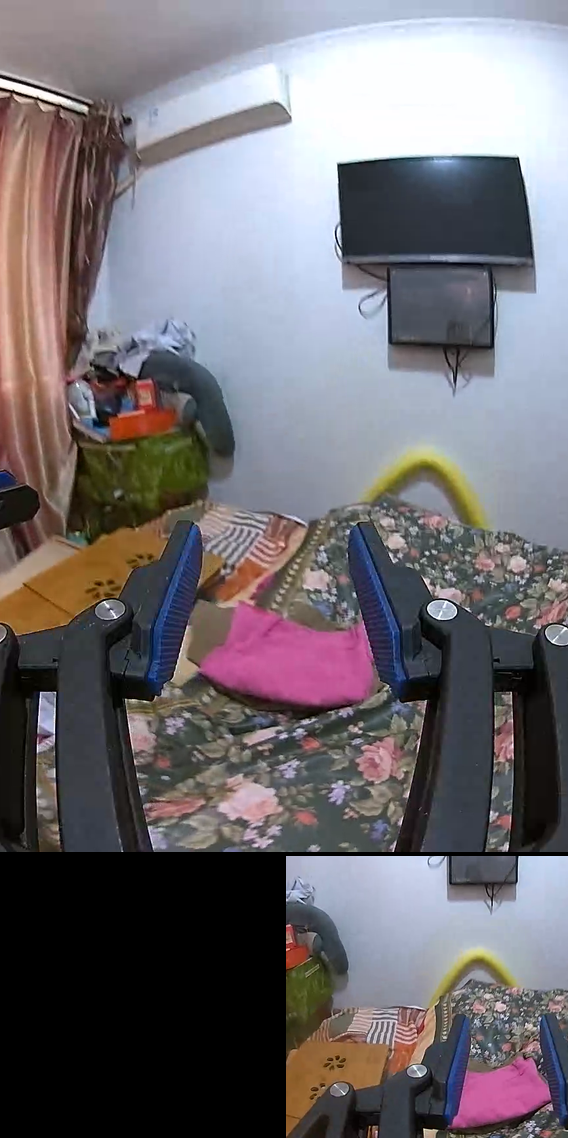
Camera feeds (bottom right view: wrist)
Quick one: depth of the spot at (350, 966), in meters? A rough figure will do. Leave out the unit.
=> 1.73
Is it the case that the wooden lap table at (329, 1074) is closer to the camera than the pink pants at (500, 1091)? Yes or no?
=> no
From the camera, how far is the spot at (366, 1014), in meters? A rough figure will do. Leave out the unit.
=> 1.12
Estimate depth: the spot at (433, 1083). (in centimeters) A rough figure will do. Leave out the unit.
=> 8
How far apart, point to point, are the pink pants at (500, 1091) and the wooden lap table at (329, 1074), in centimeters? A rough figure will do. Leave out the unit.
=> 49
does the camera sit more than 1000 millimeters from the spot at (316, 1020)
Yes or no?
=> yes
